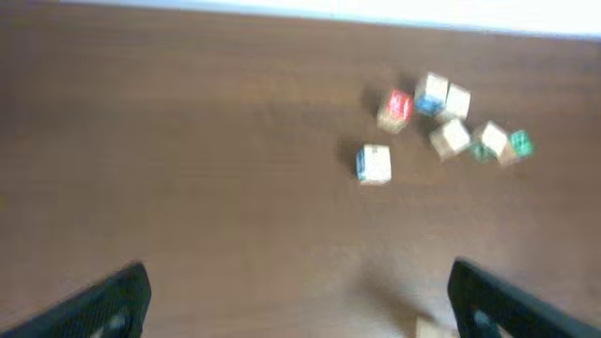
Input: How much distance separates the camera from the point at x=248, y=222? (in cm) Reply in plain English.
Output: About 33.5 centimetres.
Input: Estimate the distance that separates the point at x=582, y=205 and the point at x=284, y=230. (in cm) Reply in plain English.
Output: ~42.4 centimetres
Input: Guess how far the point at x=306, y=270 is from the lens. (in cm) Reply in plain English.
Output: It's 33.2 centimetres away.
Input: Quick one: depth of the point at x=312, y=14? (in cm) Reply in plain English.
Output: Its depth is about 43.3 centimetres.
